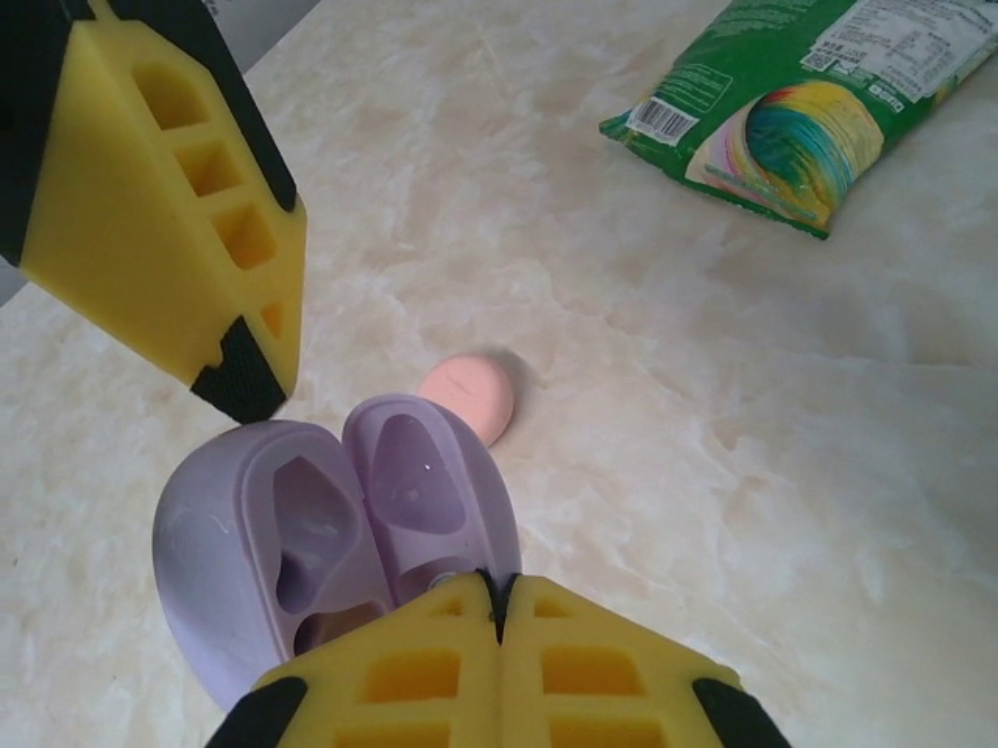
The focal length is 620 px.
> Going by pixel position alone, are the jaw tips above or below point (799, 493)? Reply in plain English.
In the shot, the jaw tips are below point (799, 493).
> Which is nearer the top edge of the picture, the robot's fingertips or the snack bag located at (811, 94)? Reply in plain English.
The snack bag located at (811, 94) is nearer the top of the picture than the robot's fingertips.
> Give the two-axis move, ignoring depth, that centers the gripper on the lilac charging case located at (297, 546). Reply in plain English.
You point straight at the lilac charging case located at (297, 546) after moving 0.029 m to the left and 0.015 m up.
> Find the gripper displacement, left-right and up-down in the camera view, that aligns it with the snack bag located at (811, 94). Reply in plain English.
Aiming the tool tip at the snack bag located at (811, 94) without moving forward requires 0.139 m to the right and 0.070 m up.
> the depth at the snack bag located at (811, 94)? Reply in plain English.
From the look of it, the snack bag located at (811, 94) is 0.270 m from the camera.
